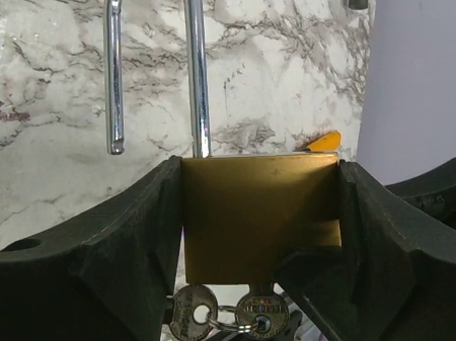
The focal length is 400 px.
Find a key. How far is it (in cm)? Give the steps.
Position in the image: (262, 308)
Edges: (246, 325), (281, 297)
Apparent size = √((281 − 246)² + (325 − 297)²) = 45 px
True size ≈ 1.5 cm
Distance = focal length × true size ÷ apparent size = 400 × 1.5 ÷ 45 = 13.3 cm
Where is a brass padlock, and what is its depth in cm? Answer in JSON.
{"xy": [253, 208], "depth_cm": 13.9}
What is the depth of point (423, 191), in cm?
19.7
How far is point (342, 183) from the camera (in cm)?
12.9
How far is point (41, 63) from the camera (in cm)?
22.3
